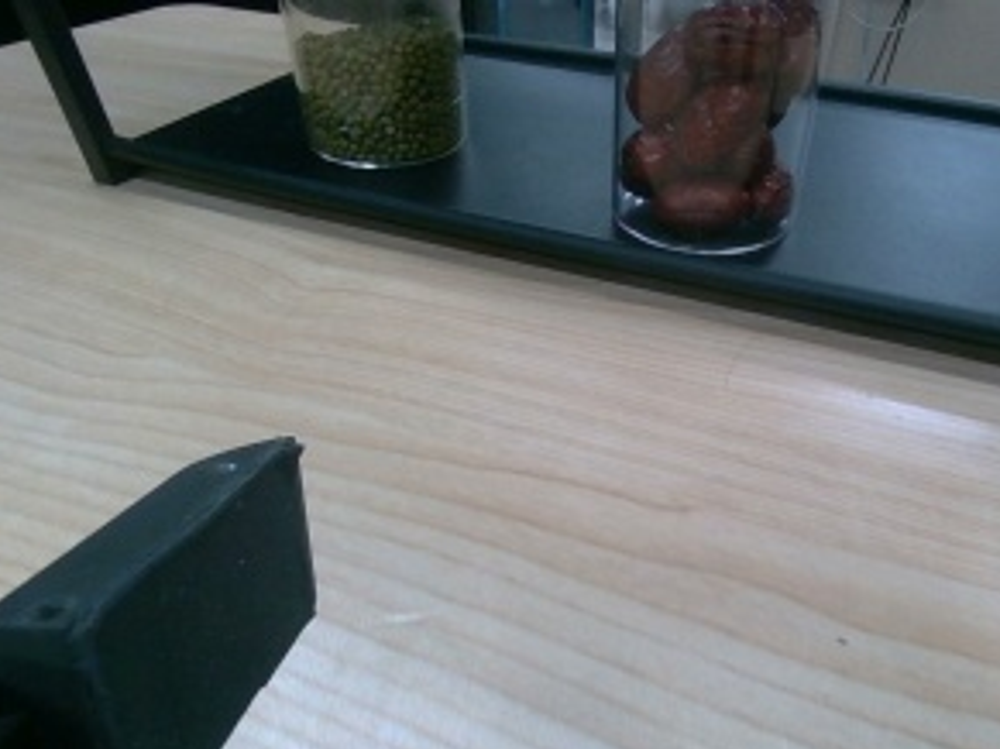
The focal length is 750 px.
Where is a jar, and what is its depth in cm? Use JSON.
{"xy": [372, 46], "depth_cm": 26.4}
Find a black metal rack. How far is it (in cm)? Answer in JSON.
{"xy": [984, 245], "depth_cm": 25.3}
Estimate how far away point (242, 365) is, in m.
0.204
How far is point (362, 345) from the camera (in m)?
0.213
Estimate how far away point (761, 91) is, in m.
0.216
